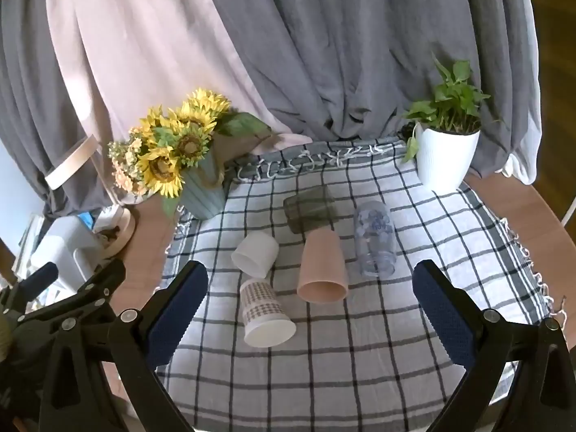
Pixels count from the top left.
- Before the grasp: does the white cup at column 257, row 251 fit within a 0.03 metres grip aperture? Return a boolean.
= false
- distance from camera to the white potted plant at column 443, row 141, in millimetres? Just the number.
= 413
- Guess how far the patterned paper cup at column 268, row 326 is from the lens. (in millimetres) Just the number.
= 296
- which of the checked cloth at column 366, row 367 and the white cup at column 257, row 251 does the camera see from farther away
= white cup
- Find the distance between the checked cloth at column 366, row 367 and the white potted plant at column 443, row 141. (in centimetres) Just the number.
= 39.9
